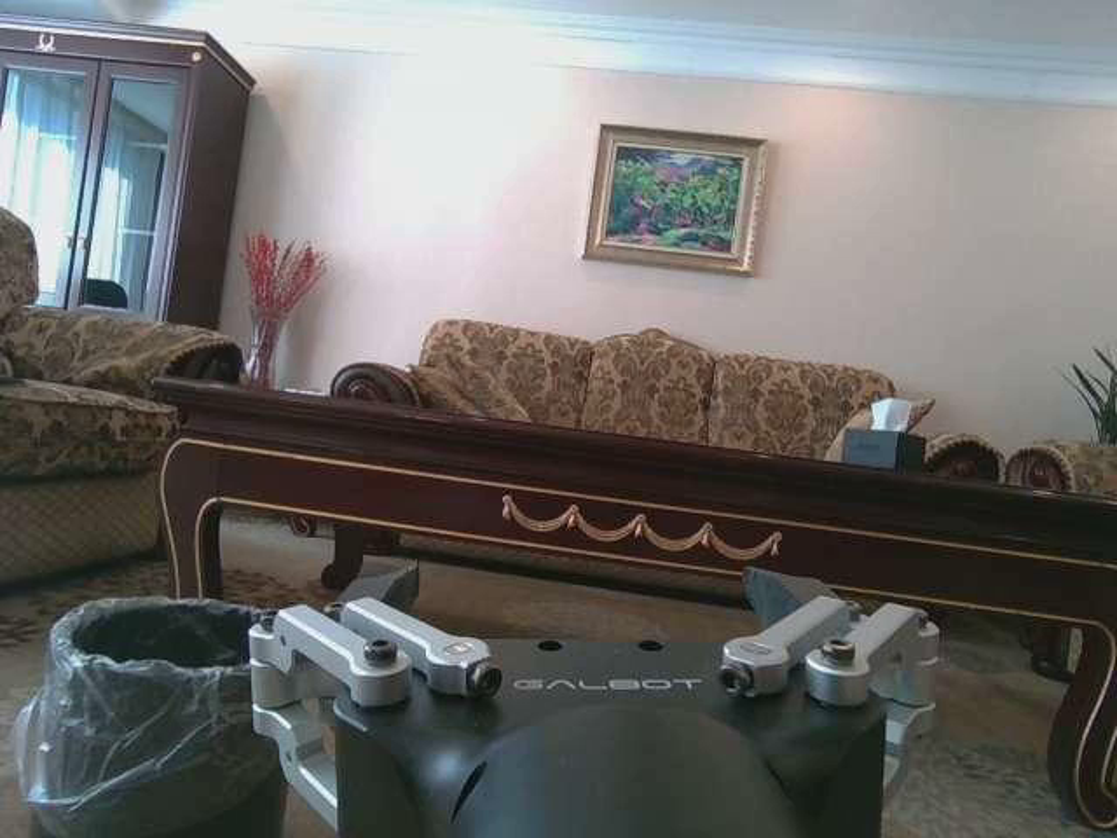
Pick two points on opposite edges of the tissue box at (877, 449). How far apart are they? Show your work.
Physical span ≈ 15.6 cm
Opposite edges: (843, 447), (923, 453)
Apparent span = √((923 - 843)² + (453 - 447)²) = 80 px
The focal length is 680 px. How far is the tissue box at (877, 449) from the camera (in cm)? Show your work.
Depth = focal length · physical span / apparent span = 680 · 15.6 / 80 = 132.6 cm
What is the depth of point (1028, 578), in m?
1.037
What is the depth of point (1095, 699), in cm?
103.5
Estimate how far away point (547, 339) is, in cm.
294.4
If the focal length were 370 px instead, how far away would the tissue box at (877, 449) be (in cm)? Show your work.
Depth = focal length · physical span / apparent span = 370 · 15.6 / 80 = 72.2 cm
